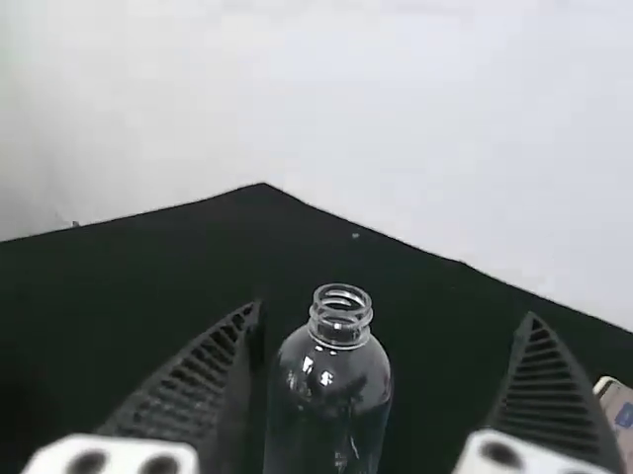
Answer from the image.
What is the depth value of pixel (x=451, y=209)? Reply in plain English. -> Around 47.2 centimeters.
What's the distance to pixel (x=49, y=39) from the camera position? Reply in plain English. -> Pixel (x=49, y=39) sits about 81.5 centimeters away.
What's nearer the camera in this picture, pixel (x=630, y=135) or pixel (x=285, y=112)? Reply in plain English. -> Pixel (x=630, y=135) is nearer.
